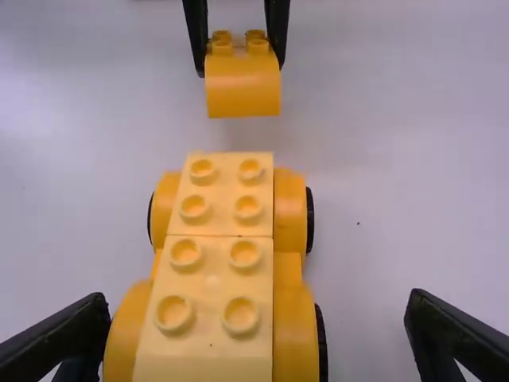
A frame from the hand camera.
> If I'm looking through this camera, how far away is the car at pixel (215, 271), in centimetres? Just the number.
8.2
> hmm, the car at pixel (215, 271)... left of my hand or right?
left
